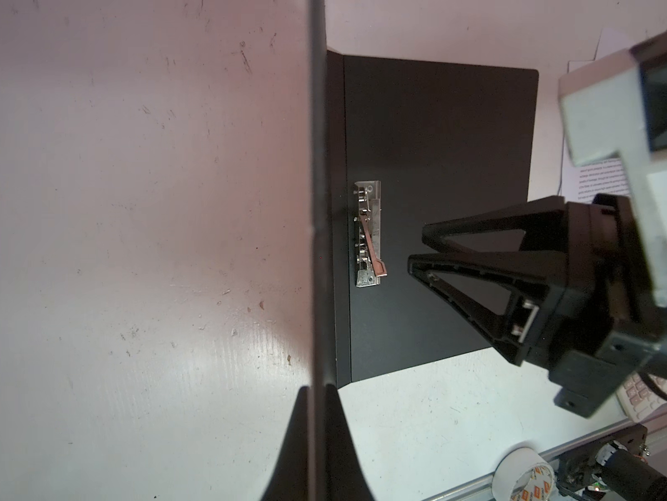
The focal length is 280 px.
Q1. From this vantage point, how far off is the spot at pixel (88,421)?
A1. About 8.8 in.

Q2. What's the depth of the spot at pixel (410,322) in this frame?
A2. About 12.9 in.

Q3. Report the depth value at the spot at pixel (274,194).
A3. About 9.8 in.

Q4. What depth would a depth sensor at the camera report for the spot at pixel (361,380)?
A4. About 12.5 in.

Q5. The spot at pixel (383,17) — depth?
A5. About 10.1 in.

Q6. Along the viewing direction, how far away is the spot at pixel (417,458)?
A6. About 14.7 in.

Q7. Estimate the real-world distance between the spot at pixel (224,235) and the spot at pixel (88,421).
A7. About 7.5 in.

Q8. Estimate the distance between the camera and the spot at pixel (224,235).
A8. About 9.4 in.

